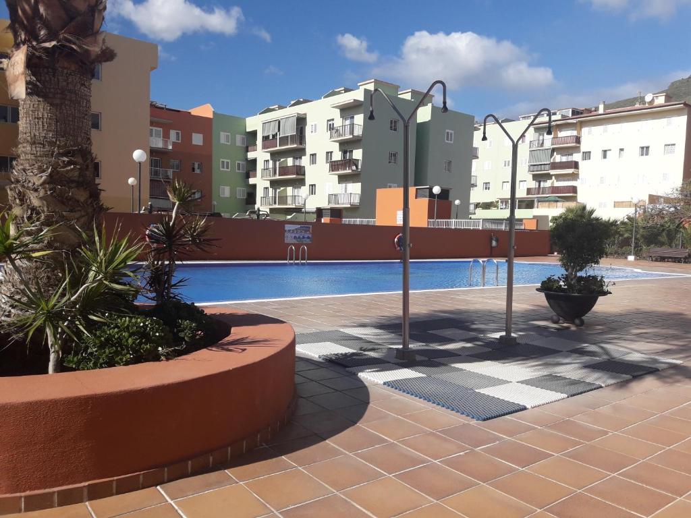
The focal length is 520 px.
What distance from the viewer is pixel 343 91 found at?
46.2m

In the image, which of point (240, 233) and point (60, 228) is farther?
point (240, 233)

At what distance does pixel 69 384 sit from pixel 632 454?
12.4ft

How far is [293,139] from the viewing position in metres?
45.2

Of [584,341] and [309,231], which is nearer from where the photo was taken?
[584,341]

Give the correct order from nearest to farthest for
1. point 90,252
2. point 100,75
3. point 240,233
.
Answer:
point 90,252 < point 240,233 < point 100,75

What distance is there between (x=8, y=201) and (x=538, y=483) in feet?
14.1

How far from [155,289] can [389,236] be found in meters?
20.9

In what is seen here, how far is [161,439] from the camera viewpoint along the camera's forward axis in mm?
3027

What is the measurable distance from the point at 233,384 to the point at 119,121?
92.0 feet

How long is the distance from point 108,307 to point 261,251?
1756cm

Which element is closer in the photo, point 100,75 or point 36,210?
point 36,210

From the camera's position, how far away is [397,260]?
2530cm

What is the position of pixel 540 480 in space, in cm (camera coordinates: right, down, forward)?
(123, 141, 329)

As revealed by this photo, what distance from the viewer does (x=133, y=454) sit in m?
2.94

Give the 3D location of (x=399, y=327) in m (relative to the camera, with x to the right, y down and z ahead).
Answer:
(0.85, 1.09, 8.23)

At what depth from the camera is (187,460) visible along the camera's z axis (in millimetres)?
3168

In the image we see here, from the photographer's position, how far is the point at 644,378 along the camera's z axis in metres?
5.73

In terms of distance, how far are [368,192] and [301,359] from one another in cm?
3539

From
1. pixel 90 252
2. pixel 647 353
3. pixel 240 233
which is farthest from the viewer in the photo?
pixel 240 233

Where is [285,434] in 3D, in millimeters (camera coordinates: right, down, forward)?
(-445, 1306, 3869)

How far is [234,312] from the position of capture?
5473 mm

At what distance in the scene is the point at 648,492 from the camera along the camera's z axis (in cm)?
317
